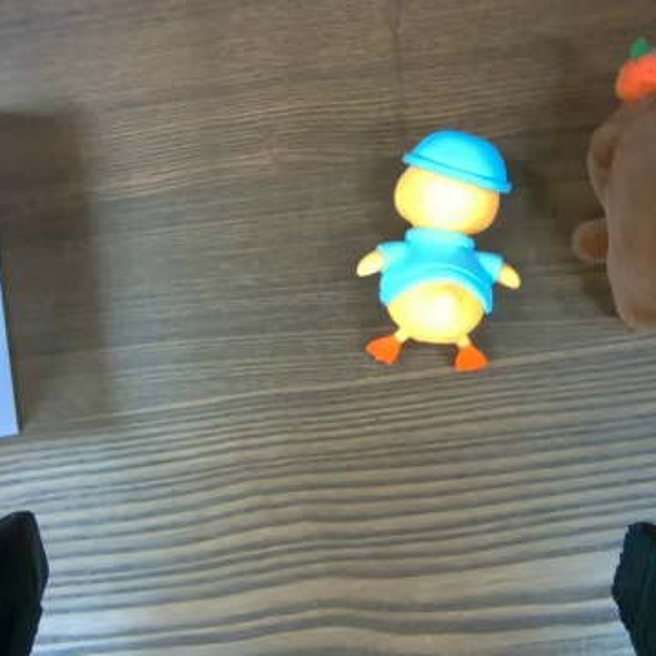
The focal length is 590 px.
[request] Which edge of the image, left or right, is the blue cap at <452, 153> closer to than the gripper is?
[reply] right
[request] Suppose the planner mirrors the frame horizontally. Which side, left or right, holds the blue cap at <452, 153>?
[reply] left
